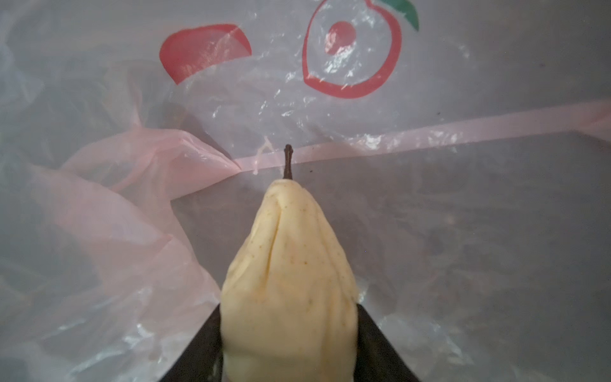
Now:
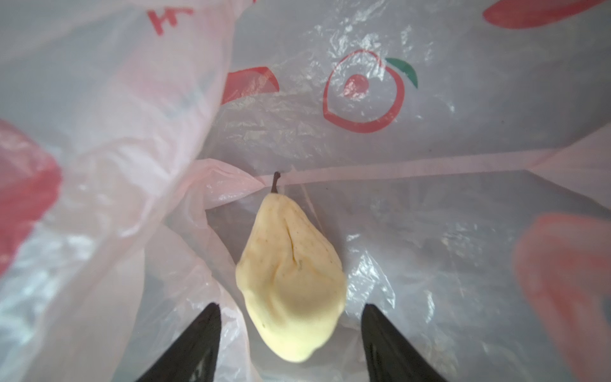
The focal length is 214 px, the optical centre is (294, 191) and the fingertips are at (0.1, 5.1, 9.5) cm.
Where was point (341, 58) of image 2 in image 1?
[320, 1]
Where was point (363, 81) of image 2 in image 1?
[349, 30]
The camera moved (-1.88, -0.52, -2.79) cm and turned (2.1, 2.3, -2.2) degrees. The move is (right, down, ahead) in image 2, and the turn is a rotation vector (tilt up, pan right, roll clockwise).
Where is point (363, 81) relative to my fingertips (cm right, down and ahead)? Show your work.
In image 1: (349, 30)
Lens distortion: small
Without the rotation = (349, 30) rotated by (-2.1, -2.3, 2.2) degrees = (344, 45)
Shift in y = 45 - 81 = -36 px
Pixels from centre = 45 - 191 = -146 px
Depth = (focal length * move down - pixels from centre * move ahead) / shift = (214 * (-0.52) - (-146) * (-2.79)) / (-36) = (-111.28 - 407.34) / (-36) = -518.62 / (-36) = 14.4 cm
Right of the camera ~ 4.7 cm
Down from the camera ~ -6.9 cm
Offset = (right, down, depth) - fingertips = (4.7, -6.9, 14.4) - (0.1, 5.1, 9.5) = (4.6, -12.0, 4.9) cm
Between the fingers? no
